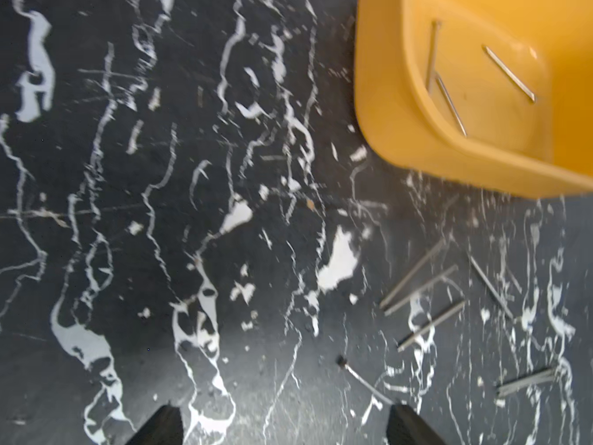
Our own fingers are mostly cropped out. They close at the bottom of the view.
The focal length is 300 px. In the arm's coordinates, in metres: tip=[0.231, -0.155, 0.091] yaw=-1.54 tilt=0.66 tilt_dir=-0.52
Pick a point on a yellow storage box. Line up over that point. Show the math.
Yellow storage box: pixel (569, 143)
Where the gripper would land: (234, 359)
Gap right in the image: about 0.298 m
Gap up in the image: about 0.156 m
Image right, in the arm's axes = (cos(yaw), sin(yaw)) = (cos(-1.54), sin(-1.54)) = (0.031, -1.000)
Image up, in the arm's axes = (-sin(yaw), cos(yaw)) = (1.000, 0.031)
Move = gap right * image right + gap up * image up = 0.298 * (0.031, -1.000) + 0.156 * (1.000, 0.031) = (0.165, -0.293) m
New position = tip + move = (0.231, -0.155) + (0.165, -0.293) = (0.396, -0.448) m
Length of the move = sqrt(0.165^2 + (-0.293)^2) = 0.336 m
Lined up before moving (within 0.02 m)? 0.336 >= 0.02, so no
